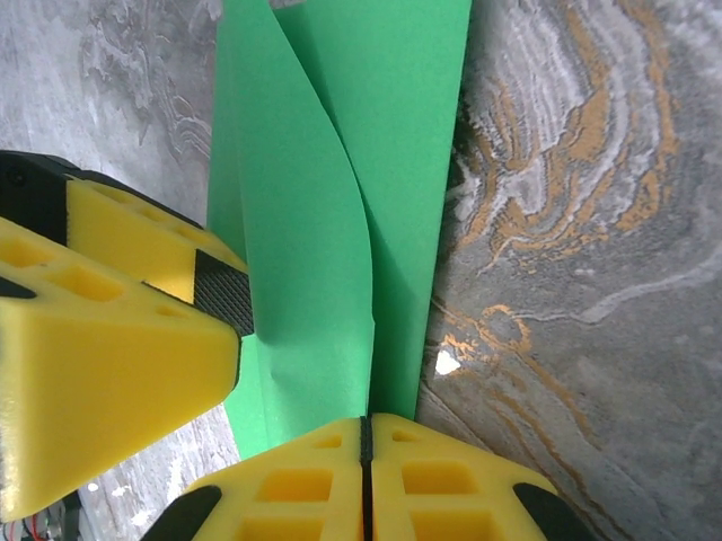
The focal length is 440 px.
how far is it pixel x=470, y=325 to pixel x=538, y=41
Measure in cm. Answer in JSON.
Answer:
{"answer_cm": 4.8}
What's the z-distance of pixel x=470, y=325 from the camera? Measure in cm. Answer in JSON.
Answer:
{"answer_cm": 8.0}
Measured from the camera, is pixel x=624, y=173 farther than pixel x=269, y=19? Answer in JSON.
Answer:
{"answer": false}
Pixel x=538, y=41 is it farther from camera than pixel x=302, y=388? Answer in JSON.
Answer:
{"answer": false}
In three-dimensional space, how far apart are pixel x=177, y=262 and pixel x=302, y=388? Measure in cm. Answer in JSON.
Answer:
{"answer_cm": 5.0}
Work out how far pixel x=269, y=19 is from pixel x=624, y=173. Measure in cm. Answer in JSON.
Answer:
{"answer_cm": 8.3}
